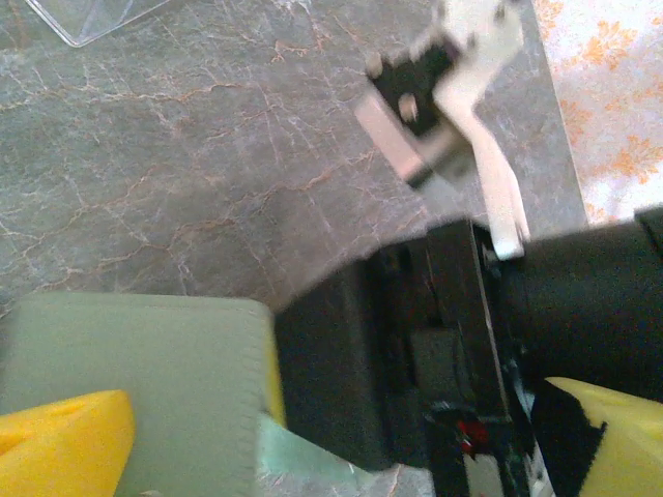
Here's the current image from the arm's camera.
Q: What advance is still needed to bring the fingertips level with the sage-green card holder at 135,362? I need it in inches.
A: 0.5 in
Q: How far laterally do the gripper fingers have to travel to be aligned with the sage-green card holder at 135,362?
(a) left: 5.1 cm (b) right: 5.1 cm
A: a
